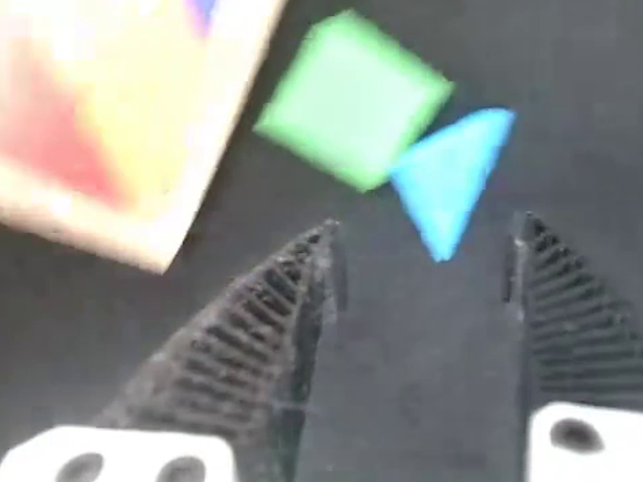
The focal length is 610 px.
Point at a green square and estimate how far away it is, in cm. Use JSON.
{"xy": [355, 99], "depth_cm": 16.8}
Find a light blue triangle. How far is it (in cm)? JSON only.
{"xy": [440, 175], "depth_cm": 17.7}
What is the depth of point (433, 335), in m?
0.20
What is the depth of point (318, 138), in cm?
17.0
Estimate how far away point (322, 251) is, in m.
0.12
